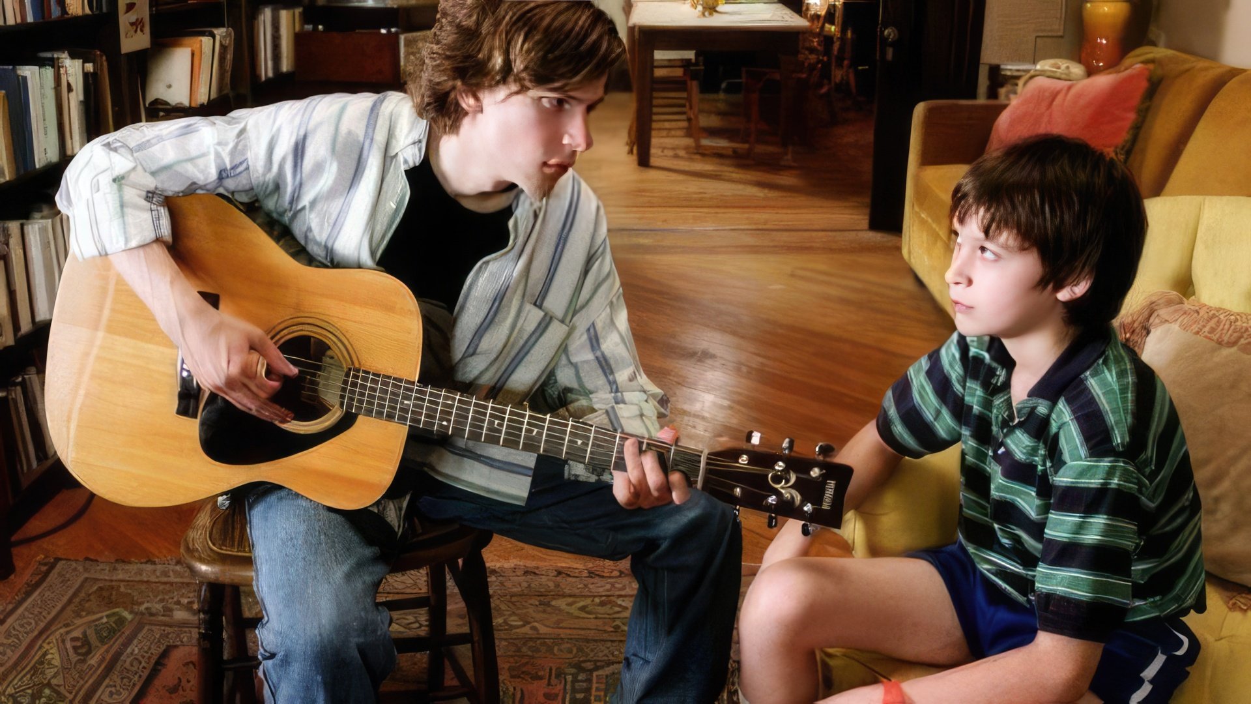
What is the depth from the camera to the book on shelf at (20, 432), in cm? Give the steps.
Opposite edges: (11, 380), (28, 472)
Physical size across the view ≈ 21.1 cm
Size in the image = √((28 − 11)² + (472 − 380)²) = 94 px
Focal length ≈ 1080 px
Distance from the camera = focal length × physical size / size in the image = 1080 × 21.1 / 94 = 242.4 cm
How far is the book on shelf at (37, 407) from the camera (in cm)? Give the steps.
Opposite edges: (31, 366), (46, 460)
Physical size across the view ≈ 21.9 cm
Size in the image = √((46 − 31)² + (460 − 366)²) = 95 px
Distance from the camera = focal length × physical size / size in the image = 1080 × 21.9 / 95 = 249.0 cm
